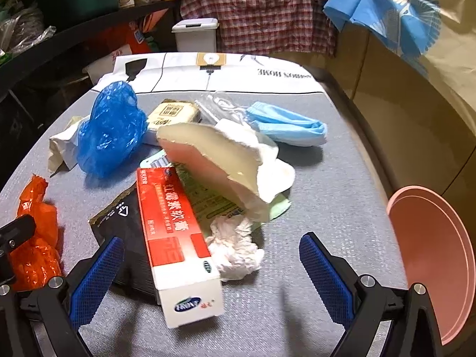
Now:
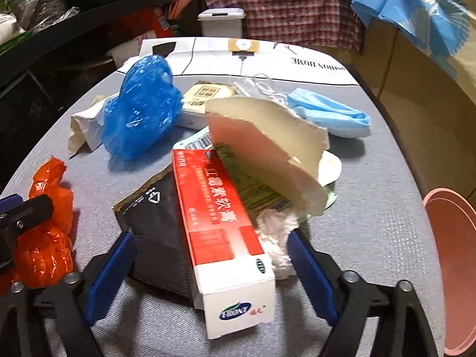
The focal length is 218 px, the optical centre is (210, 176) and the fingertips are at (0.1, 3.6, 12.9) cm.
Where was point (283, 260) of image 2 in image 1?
[239, 261]
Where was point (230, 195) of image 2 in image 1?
[184, 208]
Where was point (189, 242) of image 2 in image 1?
[148, 248]
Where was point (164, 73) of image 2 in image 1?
[129, 98]
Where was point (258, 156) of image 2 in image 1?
[205, 173]
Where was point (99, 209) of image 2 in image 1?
[78, 223]
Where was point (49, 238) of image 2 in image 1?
[38, 251]
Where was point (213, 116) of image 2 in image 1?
[163, 141]
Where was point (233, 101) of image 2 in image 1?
[179, 128]
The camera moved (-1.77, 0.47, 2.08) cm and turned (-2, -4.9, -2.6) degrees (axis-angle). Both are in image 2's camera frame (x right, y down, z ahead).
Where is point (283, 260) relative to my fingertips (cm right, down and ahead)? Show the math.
Match in image 1: (239, 261)
Lens distortion: too large to triangulate
Depth ≈ 11.3 cm
Right of the camera ≈ 4.2 cm
Down from the camera ≈ 4.8 cm
From the fingertips = (right, down, depth) − fingertips = (4.2, 4.8, 11.3) − (0.1, 3.6, 12.9) = (4.1, 1.2, -1.6) cm
Between the fingers? maybe
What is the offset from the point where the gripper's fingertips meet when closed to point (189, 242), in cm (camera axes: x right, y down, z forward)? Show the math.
Match in image 1: (148, 248)
Lens distortion: too large to triangulate
Depth ≈ 9.6 cm
Right of the camera = (x − centre x) × depth ÷ focal length = (189 − 210) × 9.6 ÷ 218 = -0.9 cm
Down from the camera = (y − centre y) × depth ÷ focal length = (242 − 176) × 9.6 ÷ 218 = 2.9 cm
From the fingertips = (right, down, depth) − fingertips = (-0.9, 2.9, 9.6) − (0.1, 3.6, 12.9) = (-1.0, -0.7, -3.3) cm
Between the fingers? maybe
